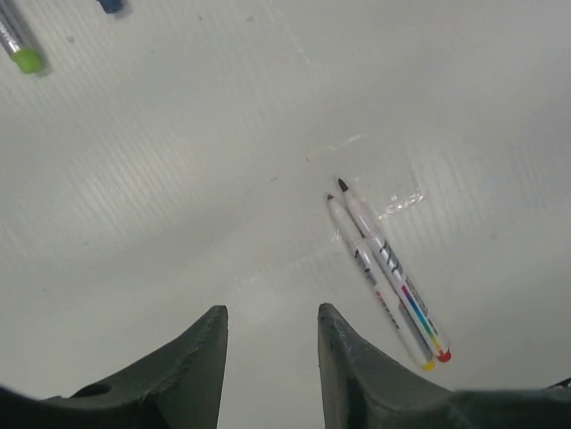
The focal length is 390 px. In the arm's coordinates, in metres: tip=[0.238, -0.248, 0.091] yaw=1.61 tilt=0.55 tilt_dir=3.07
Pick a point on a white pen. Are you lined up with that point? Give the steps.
White pen: at (421, 353)
Spot straight below the gripper: (269, 251)
Error right in the image ≈ 0.092 m
Error up in the image ≈ -0.067 m
Image right, in the arm's axes = (cos(yaw), sin(yaw)) = (cos(1.61), sin(1.61)) = (-0.039, 0.999)
Image up, in the arm's axes = (-sin(yaw), cos(yaw)) = (-0.999, -0.039)
Move = error right × image right + error up × image up = 0.092 × (-0.039, 0.999) + (-0.067) × (-0.999, -0.039) = (0.063, 0.095) m
Goal = tip + move = (0.238, -0.248) + (0.063, 0.095) = (0.301, -0.153) m
Length of the move = √(0.063² + 0.095²) = 0.114 m
Lined up (within 0.02 m)? 0.114 ≥ 0.02, so no
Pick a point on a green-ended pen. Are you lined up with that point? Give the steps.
Green-ended pen: at (28, 52)
Spot straight below the gripper: (269, 251)
Error right in the image ≈ -0.108 m
Error up in the image ≈ 0.099 m
Image right, in the arm's axes = (cos(yaw), sin(yaw)) = (cos(1.61), sin(1.61)) = (-0.039, 0.999)
Image up, in the arm's axes = (-sin(yaw), cos(yaw)) = (-0.999, -0.039)
Move = error right × image right + error up × image up = -0.108 × (-0.039, 0.999) + 0.099 × (-0.999, -0.039) = (-0.095, -0.112) m
Goal = tip + move = (0.238, -0.248) + (-0.095, -0.112) = (0.143, -0.360) m
Length of the move = √((-0.095)² + (-0.112)²) = 0.147 m
Lined up (within 0.02 m)? 0.147 ≥ 0.02, so no
